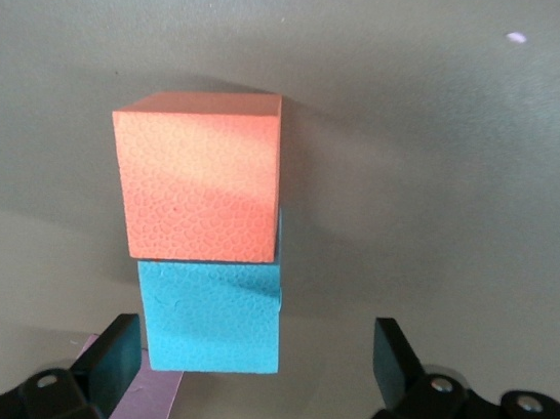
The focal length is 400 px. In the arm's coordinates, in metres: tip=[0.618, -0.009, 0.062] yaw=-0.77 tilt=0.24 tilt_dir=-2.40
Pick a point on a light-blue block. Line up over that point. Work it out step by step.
Light-blue block: at (212, 311)
Going straight down, the gripper lands at: (259, 324)
Error right in the picture ≈ -0.020 m
Error up in the picture ≈ 0.007 m
Picture right, in the arm's axes = (cos(yaw), sin(yaw)) = (cos(-0.77), sin(-0.77)) = (0.718, -0.696)
Picture up, in the arm's axes = (-sin(yaw), cos(yaw)) = (0.696, 0.718)
Move = error right × picture right + error up × picture up = -0.020 × (0.718, -0.696) + 0.007 × (0.696, 0.718) = (-0.009, 0.019) m
New position = tip + move = (0.618, -0.009) + (-0.009, 0.019) = (0.609, 0.010) m
Length of the move = √((-0.009)² + 0.019²) = 0.021 m
Lined up before moving (within 0.02 m)? 0.021 ≥ 0.02, so no
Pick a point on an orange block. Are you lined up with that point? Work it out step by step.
Orange block: at (199, 153)
Going straight down, the gripper lands at: (259, 324)
Error right in the picture ≈ -0.019 m
Error up in the picture ≈ 0.078 m
Picture right, in the arm's axes = (cos(yaw), sin(yaw)) = (cos(-0.77), sin(-0.77)) = (0.718, -0.696)
Picture up, in the arm's axes = (-sin(yaw), cos(yaw)) = (0.696, 0.718)
Move = error right × picture right + error up × picture up = -0.019 × (0.718, -0.696) + 0.078 × (0.696, 0.718) = (0.041, 0.069) m
New position = tip + move = (0.618, -0.009) + (0.041, 0.069) = (0.659, 0.060) m
Length of the move = √(0.041² + 0.069²) = 0.080 m
Lined up (within 0.02 m)? 0.080 ≥ 0.02, so no
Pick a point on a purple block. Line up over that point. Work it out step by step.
Purple block: at (144, 406)
Going straight down, the gripper lands at: (259, 324)
Error right in the picture ≈ -0.070 m
Error up in the picture ≈ -0.075 m
Picture right, in the arm's axes = (cos(yaw), sin(yaw)) = (cos(-0.77), sin(-0.77)) = (0.718, -0.696)
Picture up, in the arm's axes = (-sin(yaw), cos(yaw)) = (0.696, 0.718)
Move = error right × picture right + error up × picture up = -0.070 × (0.718, -0.696) + (-0.075) × (0.696, 0.718) = (-0.102, -0.005) m
New position = tip + move = (0.618, -0.009) + (-0.102, -0.005) = (0.516, -0.014) m
Length of the move = √((-0.102)² + (-0.005)²) = 0.102 m
Lined up before moving (within 0.02 m)? 0.102 ≥ 0.02, so no
